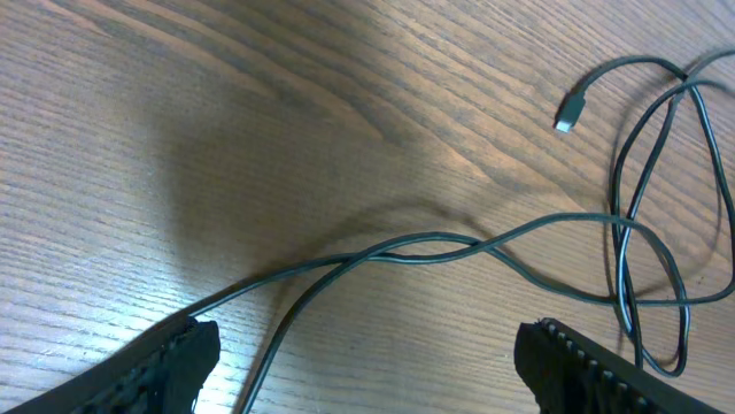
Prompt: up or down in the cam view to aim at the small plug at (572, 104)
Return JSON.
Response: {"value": "up"}

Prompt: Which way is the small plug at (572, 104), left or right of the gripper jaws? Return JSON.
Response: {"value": "right"}

